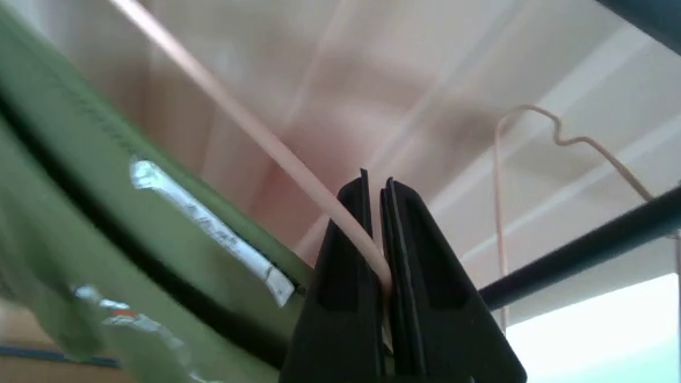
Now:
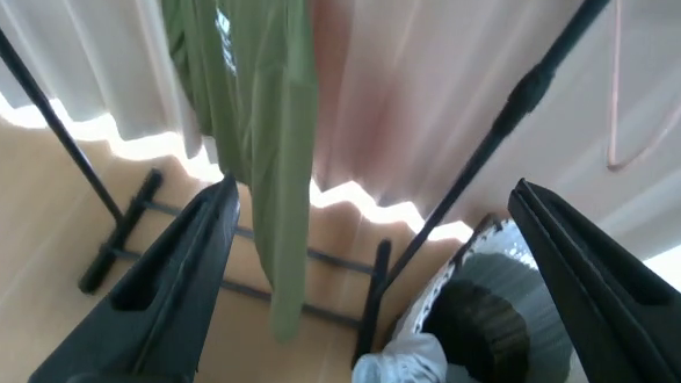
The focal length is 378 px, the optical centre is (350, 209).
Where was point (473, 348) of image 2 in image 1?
out of view
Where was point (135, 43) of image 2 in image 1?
out of view
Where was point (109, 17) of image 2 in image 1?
out of view
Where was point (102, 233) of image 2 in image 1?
out of view
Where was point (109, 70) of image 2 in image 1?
out of view
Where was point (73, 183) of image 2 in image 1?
out of view
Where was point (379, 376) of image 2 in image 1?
out of view
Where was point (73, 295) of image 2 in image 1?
out of view
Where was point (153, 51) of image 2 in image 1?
out of view
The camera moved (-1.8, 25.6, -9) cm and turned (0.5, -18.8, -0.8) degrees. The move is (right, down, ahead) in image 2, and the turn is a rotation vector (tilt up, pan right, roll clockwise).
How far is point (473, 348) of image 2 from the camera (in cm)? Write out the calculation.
In image 1: out of view, so can't triangulate
Depth by eye ≈ 102.1 cm
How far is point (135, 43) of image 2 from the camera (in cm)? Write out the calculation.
In image 1: out of view, so can't triangulate
Depth by eye ≈ 78.3 cm
